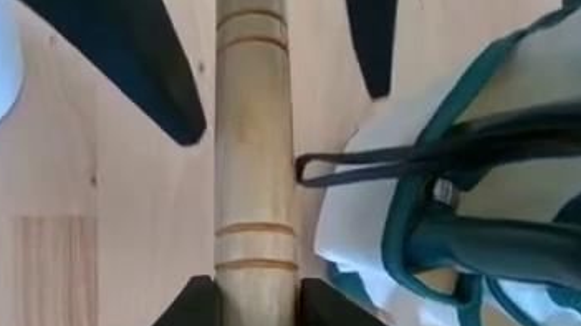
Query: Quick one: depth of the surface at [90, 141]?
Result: 0.229 m
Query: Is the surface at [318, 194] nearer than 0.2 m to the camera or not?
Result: No
